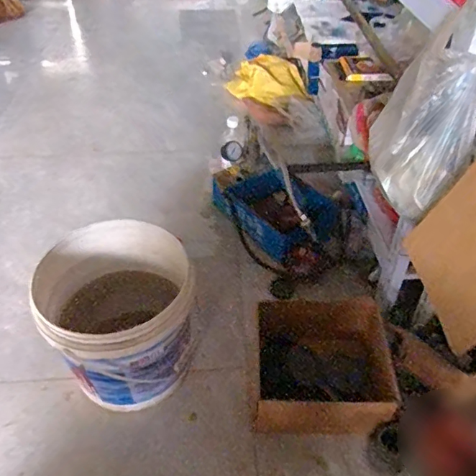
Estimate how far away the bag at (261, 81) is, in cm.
172.0
